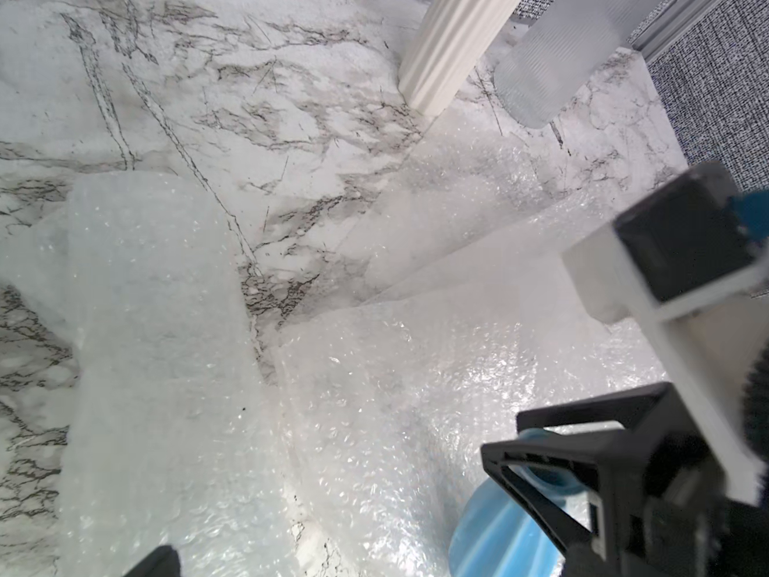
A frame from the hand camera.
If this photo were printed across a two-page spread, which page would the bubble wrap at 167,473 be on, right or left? Left.
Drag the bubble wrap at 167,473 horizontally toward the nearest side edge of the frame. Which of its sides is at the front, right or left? Left.
